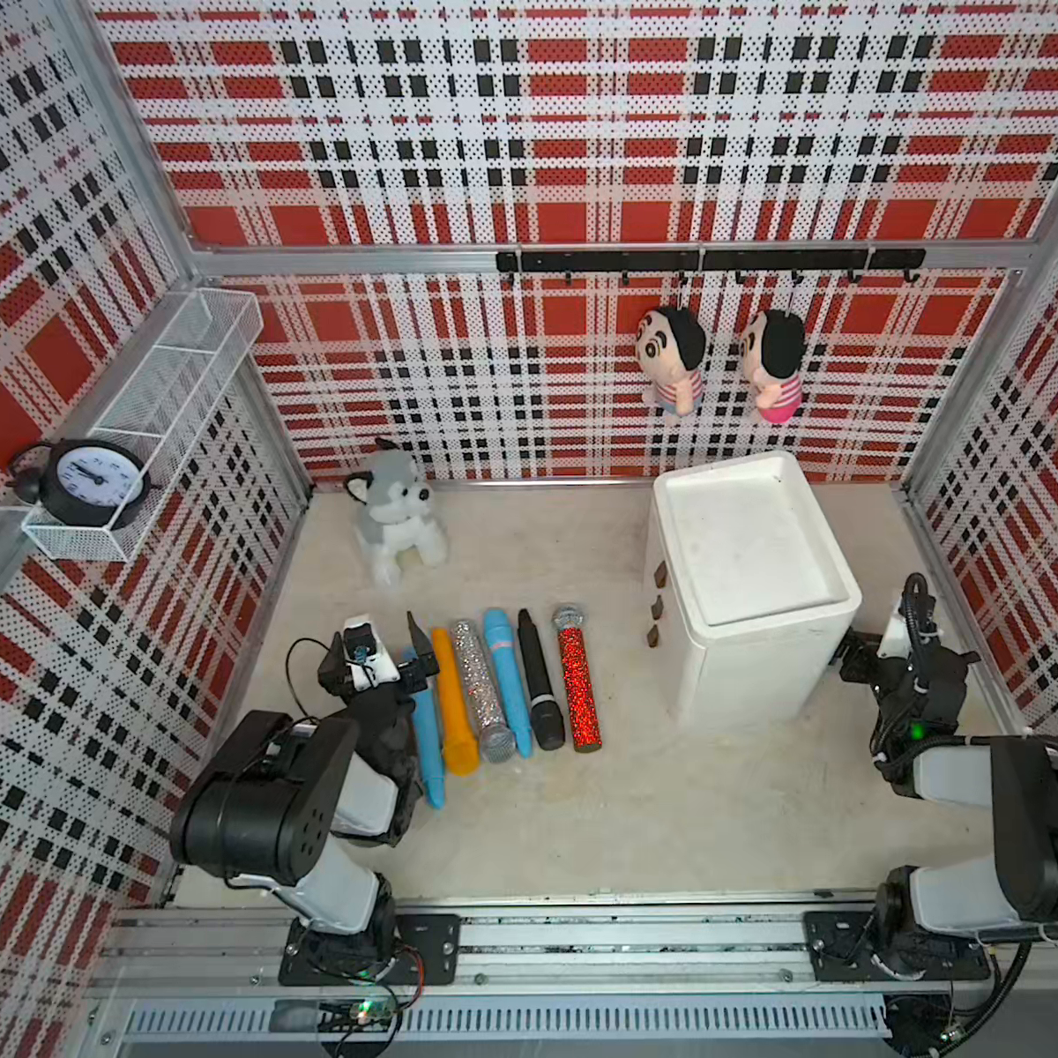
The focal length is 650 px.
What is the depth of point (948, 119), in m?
0.800
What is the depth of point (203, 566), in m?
0.968
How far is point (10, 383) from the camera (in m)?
0.644
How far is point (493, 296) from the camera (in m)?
0.988
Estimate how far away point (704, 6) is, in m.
0.715
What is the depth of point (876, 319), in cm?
102.9
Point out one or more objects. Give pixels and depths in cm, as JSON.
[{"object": "blue microphone from drawer", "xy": [496, 621], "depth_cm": 102.2}, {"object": "silver rhinestone microphone", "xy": [496, 742], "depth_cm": 86.9}, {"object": "red rhinestone microphone", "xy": [580, 698], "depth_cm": 92.9}, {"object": "orange microphone", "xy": [461, 744], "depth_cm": 88.2}, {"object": "blue-shorts plush doll", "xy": [671, 343], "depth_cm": 93.0}, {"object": "grey white husky plush", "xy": [396, 497], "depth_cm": 97.8}]
